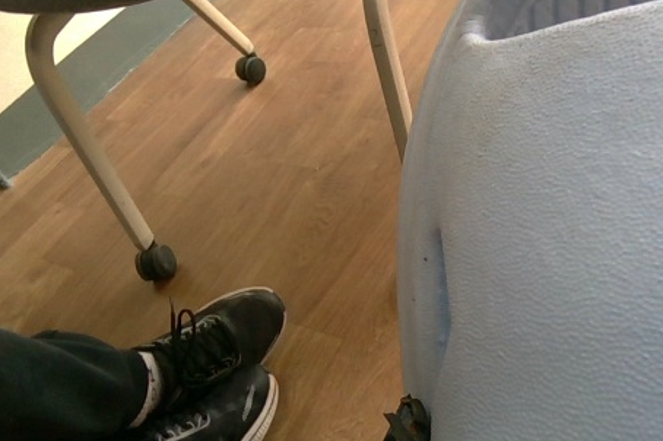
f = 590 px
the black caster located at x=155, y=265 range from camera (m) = 0.82
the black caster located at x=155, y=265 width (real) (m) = 0.05
